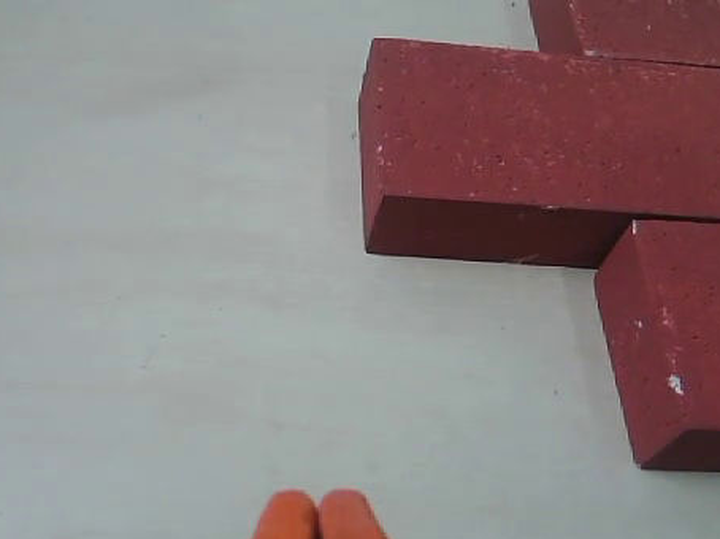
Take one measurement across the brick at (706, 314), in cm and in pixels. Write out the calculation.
Real size ≈ 12.5 cm
Edge pixels: (706, 224), (706, 470)
Size in pixels = 470 - 224 = 246 px
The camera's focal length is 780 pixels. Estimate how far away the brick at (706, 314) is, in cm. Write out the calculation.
Distance from the camera = focal length × real size / size in pixels = 780 × 12.5 / 246 = 39.6 cm
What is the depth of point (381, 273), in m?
0.43
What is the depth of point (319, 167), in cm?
46.1
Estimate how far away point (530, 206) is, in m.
0.40
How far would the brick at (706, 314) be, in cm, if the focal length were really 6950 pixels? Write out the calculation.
Distance from the camera = focal length × real size / size in pixels = 6950 × 12.5 / 246 = 353.2 cm
